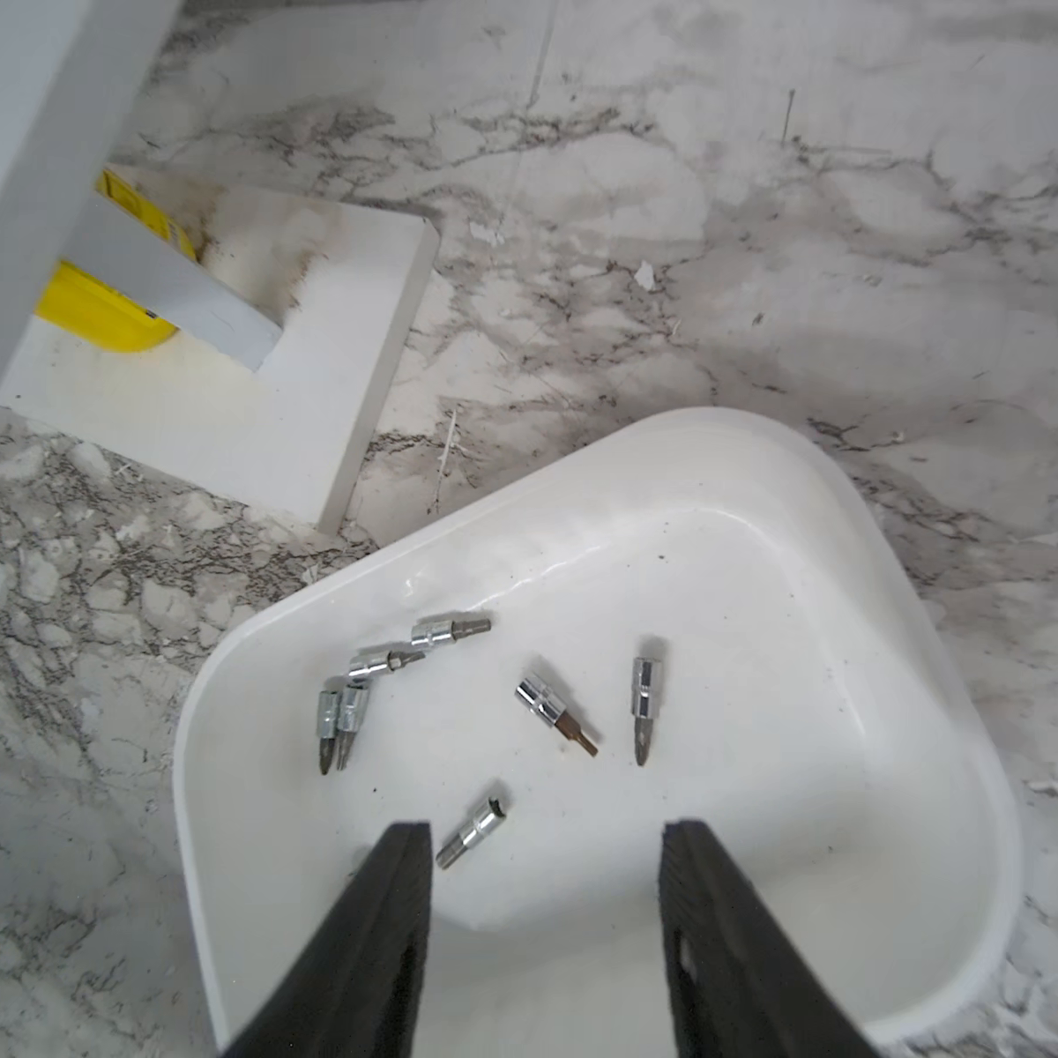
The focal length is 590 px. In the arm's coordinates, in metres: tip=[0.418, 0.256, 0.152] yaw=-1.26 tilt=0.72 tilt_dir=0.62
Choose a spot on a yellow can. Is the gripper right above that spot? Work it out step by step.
Yellow can: pixel (100, 312)
Where the gripper would land: (629, 747)
Gap right in the picture ≈ -0.232 m
Gap up in the picture ≈ 0.175 m
Picture right, in the arm's axes = (cos(yaw), sin(yaw)) = (cos(-1.26), sin(-1.26)) = (0.306, -0.952)
Picture up, in the arm's axes = (-sin(yaw), cos(yaw)) = (0.952, 0.306)
Move = gap right · picture right + gap up · picture up = -0.232 · (0.306, -0.952) + 0.175 · (0.952, 0.306) = (0.096, 0.274) m
Target = tip + move = (0.418, 0.256) + (0.096, 0.274) = (0.514, 0.530) m
Length of the move = √(0.096² + 0.274²) = 0.290 m
Lined up (within 0.02 m)? 0.290 ≥ 0.02, so no
